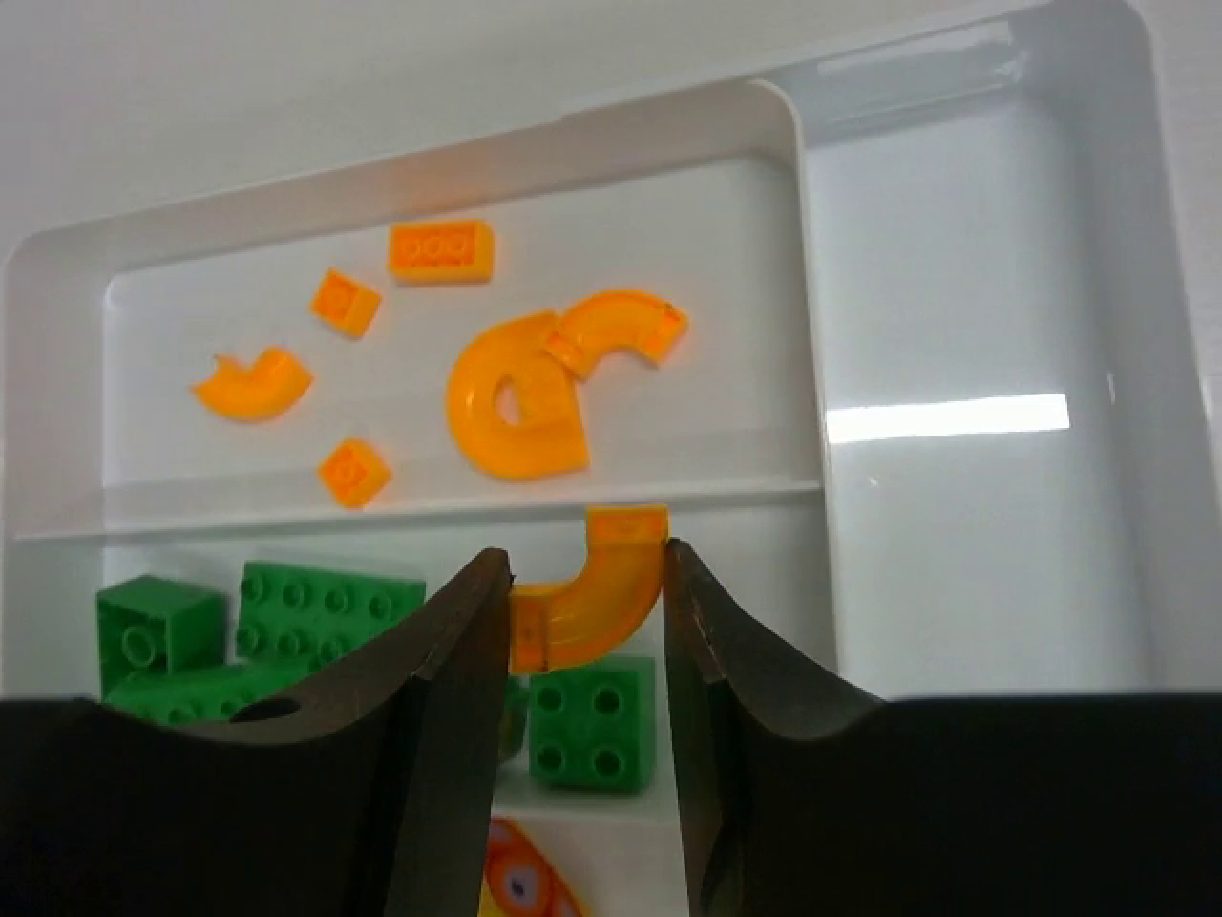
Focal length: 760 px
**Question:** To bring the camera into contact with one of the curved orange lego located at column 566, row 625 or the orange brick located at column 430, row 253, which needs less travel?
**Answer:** the curved orange lego

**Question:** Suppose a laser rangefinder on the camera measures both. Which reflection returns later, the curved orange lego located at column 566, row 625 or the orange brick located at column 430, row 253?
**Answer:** the orange brick

